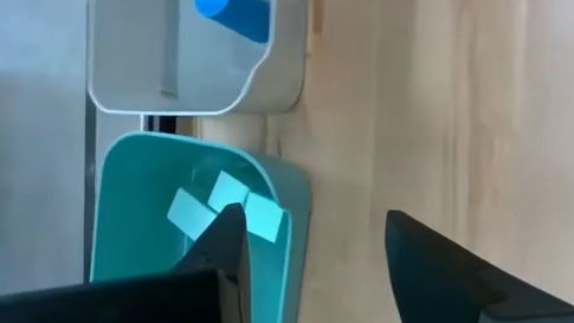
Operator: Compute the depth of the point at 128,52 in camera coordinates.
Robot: ~12 inches
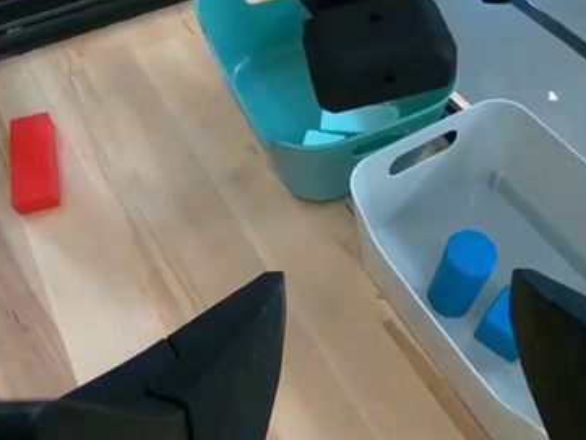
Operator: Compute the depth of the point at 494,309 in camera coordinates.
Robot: ~13 inches
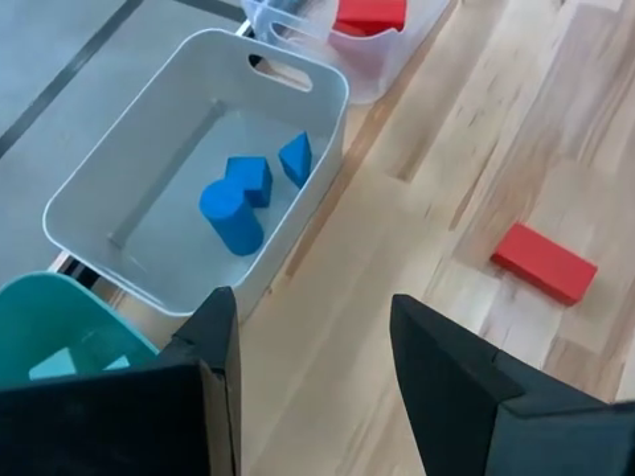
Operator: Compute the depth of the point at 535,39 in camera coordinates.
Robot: ~15 inches
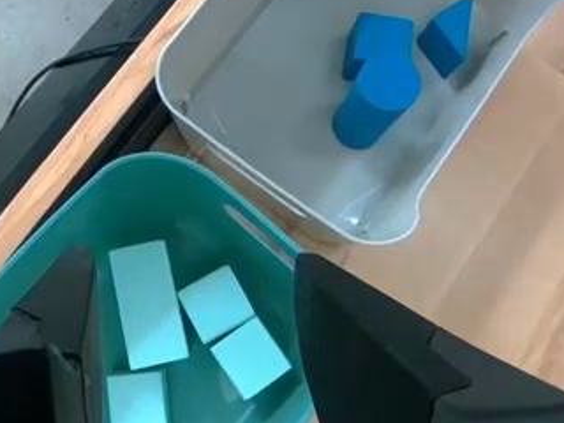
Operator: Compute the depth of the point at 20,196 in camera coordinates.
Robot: ~12 inches
